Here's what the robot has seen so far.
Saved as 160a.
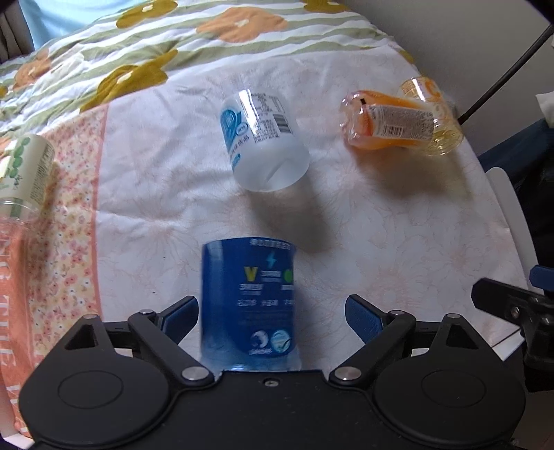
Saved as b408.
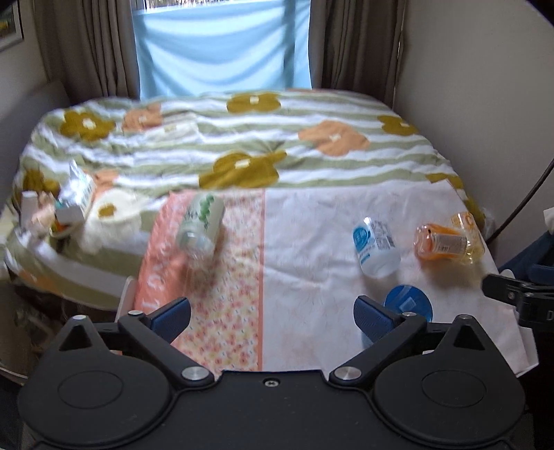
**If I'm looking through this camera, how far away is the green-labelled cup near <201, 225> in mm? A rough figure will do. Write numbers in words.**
three hundred fifty-nine millimetres

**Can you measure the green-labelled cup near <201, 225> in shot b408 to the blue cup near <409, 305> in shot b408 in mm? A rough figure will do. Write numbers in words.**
two hundred eighty-nine millimetres

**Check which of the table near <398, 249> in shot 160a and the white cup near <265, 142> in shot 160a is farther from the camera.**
the table

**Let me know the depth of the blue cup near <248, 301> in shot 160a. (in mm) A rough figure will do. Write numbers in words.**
one hundred thirty-two millimetres

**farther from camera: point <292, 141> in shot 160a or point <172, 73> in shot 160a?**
point <172, 73> in shot 160a

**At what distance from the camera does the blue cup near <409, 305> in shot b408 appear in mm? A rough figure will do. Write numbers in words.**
two hundred forty-eight millimetres

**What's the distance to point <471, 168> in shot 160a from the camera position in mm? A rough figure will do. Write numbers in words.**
two hundred forty-two millimetres

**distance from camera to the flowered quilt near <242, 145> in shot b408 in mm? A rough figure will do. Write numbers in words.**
nine hundred sixteen millimetres

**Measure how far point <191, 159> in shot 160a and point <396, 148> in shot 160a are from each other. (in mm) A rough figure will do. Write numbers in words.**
two hundred thirteen millimetres

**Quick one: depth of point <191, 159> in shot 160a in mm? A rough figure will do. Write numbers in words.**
two hundred twenty-seven millimetres

